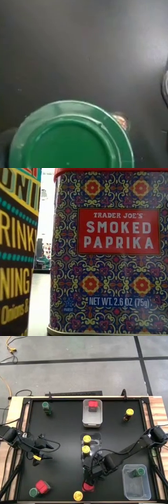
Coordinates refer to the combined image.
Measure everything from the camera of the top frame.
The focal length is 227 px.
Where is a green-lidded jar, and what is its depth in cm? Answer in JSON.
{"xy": [71, 160], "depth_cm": 7.7}
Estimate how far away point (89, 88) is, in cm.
18.7
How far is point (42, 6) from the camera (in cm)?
20.7
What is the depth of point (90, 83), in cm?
18.8
